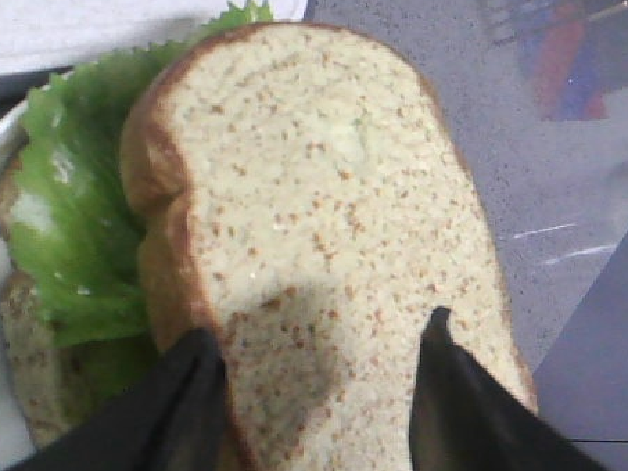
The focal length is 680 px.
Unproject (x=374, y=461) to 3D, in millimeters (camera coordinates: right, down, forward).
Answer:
(14, 52, 157)

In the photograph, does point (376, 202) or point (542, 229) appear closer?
point (376, 202)

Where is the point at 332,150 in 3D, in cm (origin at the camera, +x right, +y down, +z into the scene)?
(0.4, -2.1, 16.4)

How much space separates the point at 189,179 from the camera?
13.3 centimetres

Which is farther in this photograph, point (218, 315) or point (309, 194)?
point (309, 194)

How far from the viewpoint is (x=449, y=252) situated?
0.191 metres

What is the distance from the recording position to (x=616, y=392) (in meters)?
0.966

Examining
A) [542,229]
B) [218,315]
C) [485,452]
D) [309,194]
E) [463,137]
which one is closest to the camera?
[485,452]

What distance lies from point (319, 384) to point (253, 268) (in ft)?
0.099

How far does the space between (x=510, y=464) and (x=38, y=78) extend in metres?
0.143

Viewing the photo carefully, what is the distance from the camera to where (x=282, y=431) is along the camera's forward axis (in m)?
0.139

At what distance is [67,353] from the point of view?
147 mm

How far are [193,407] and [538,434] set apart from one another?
0.049m

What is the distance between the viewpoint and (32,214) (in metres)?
0.145

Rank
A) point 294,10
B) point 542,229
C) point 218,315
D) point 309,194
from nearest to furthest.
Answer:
point 218,315, point 309,194, point 294,10, point 542,229

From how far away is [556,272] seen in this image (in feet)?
1.452

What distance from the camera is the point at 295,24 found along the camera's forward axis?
0.538 ft

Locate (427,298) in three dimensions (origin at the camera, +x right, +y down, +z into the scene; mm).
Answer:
(30, 17, 180)

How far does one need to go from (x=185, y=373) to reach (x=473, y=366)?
4.4 cm

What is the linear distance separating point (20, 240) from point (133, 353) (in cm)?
3.4

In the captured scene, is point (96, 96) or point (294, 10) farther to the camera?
point (294, 10)

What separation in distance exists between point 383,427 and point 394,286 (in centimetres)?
3.4

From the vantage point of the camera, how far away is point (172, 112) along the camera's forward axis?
0.437 feet
